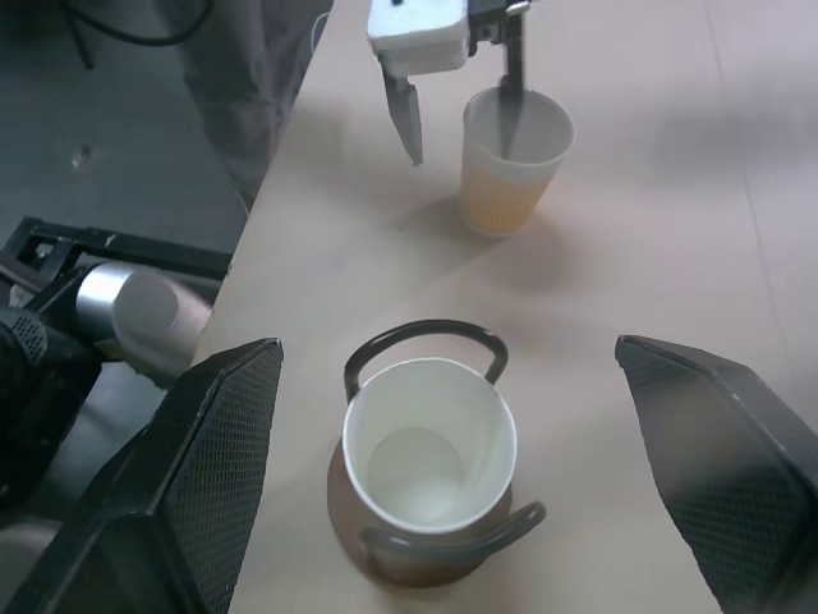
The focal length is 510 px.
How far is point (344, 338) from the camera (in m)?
0.34
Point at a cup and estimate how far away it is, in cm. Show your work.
Pixel: (501, 186)
Endpoints: (463, 160), (559, 165)
Apparent size = √((559 - 463)² + (165 - 160)²) = 96 px
Physical size ≈ 6.1 cm
Depth = focal length × physical size / apparent size = 510 × 6.1 / 96 = 32.4 cm
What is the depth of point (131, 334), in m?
0.45
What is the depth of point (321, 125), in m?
0.43
